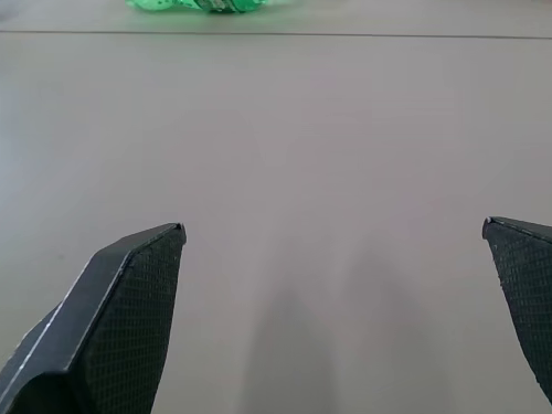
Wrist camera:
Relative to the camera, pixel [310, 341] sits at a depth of 13.1 cm.
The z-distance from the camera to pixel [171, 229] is 9.5 cm.
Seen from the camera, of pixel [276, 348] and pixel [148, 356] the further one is pixel [276, 348].
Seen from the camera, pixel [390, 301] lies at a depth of 13.7 cm.
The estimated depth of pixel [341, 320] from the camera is 13.5 cm.
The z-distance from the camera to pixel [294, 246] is 16.0 cm.
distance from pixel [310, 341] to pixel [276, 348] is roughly 1.0 cm
